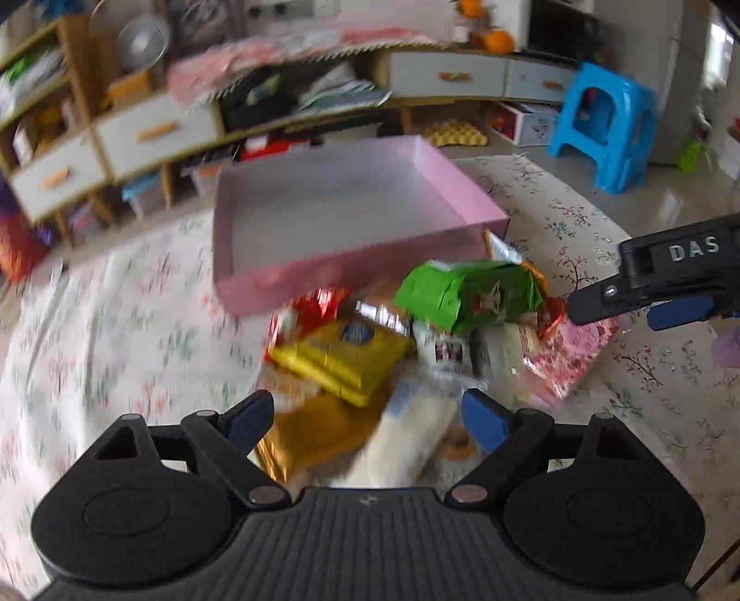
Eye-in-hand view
what is distance of pixel (597, 315) to the camera
A) 0.143 m
B) 0.101 m
Answer: A
What is the true 3D distance from pixel (552, 352) to pixel (96, 198)?
A) 0.193 m
B) 0.672 m
C) 0.360 m
D) 1.254 m
Answer: D
Pixel (548, 46) closer than 0.4 m to the lens?
A) Yes
B) No
Answer: B
Pixel (499, 249) and pixel (313, 235): which one is nearer to the camera?
A) pixel (313, 235)
B) pixel (499, 249)
Answer: B
Estimate depth: pixel (552, 352).
A) 0.195 m
B) 0.287 m
Answer: A
What's the z-distance of pixel (96, 198) from the camera?
A) 1.356 m
B) 0.498 m
C) 0.822 m
Answer: C
What depth does the camera see pixel (466, 293) at?
A) 0.196 m
B) 0.134 m
C) 0.287 m
D) 0.092 m
Answer: A
